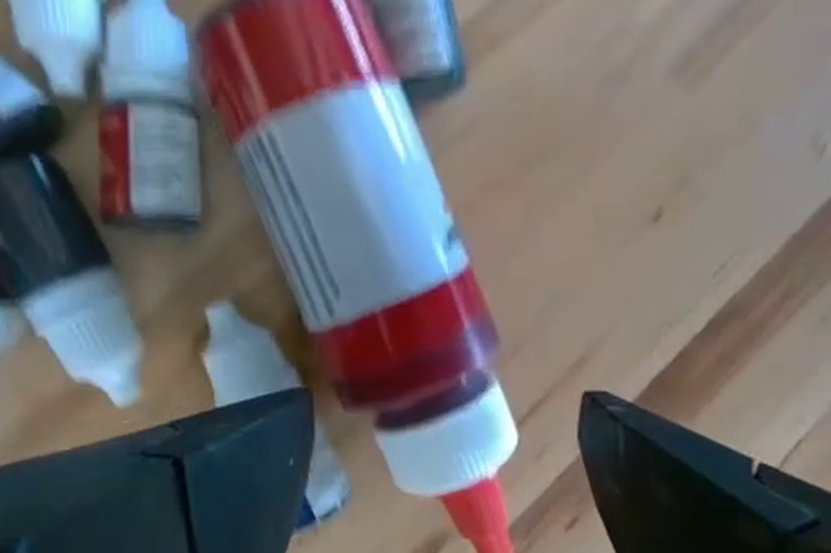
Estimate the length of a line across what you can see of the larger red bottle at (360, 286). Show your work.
Actual size ≈ 3.3 cm
Opposite edges: (302, 311), (463, 244)
Size in the image = √((463 − 302)² + (311 − 244)²) = 174 px
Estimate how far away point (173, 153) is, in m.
0.11
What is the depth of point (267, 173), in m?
0.10
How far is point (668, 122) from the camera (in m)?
0.15
